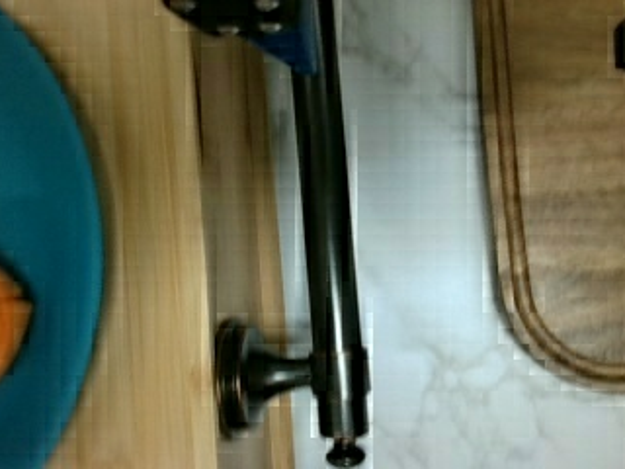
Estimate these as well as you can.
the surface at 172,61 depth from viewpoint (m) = 0.22
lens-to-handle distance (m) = 0.25
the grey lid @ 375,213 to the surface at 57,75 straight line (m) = Can't see any grey lid.
